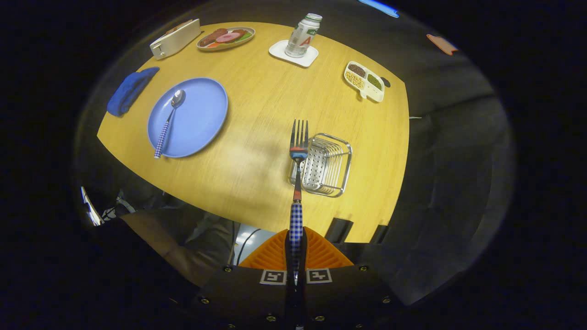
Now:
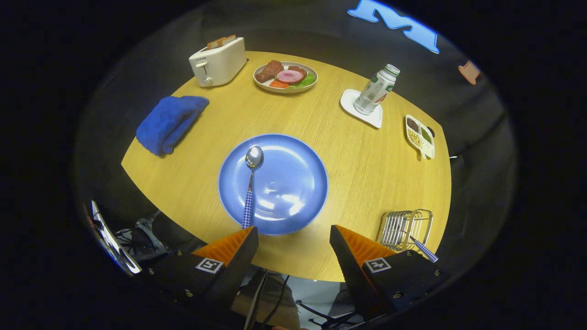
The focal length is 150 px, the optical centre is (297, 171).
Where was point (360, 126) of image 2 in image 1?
[284, 65]
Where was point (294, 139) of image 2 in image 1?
[209, 79]
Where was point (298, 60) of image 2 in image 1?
[246, 24]
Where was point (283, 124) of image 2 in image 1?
[208, 72]
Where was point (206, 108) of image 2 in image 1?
[156, 74]
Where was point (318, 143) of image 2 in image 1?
[234, 81]
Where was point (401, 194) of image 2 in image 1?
[326, 127]
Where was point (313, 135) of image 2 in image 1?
[232, 75]
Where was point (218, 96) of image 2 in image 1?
[167, 63]
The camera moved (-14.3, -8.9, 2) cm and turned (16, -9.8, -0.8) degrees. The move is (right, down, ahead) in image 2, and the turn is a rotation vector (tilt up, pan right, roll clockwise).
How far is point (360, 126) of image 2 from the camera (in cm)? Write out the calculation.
In image 1: (284, 65)
Lens distortion: too large to triangulate
Depth by eye ≈ 36.9 cm
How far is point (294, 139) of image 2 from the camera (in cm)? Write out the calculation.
In image 1: (209, 79)
Lens distortion: too large to triangulate
Depth by eye ≈ 30.0 cm
